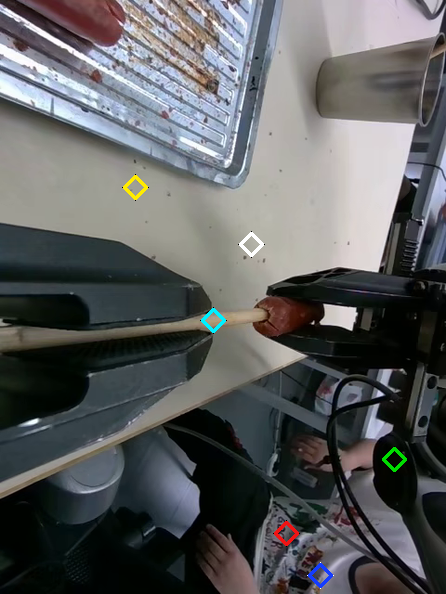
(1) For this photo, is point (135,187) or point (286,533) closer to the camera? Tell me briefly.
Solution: Point (135,187).
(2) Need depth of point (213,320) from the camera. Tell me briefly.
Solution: Somewhere near 4.2 in.
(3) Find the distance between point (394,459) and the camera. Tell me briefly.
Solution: Estimated at 12.2 in.
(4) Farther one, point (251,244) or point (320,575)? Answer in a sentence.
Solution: Point (320,575), it's more distant.
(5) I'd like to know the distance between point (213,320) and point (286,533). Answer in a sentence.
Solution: I'd say 53.2 in.
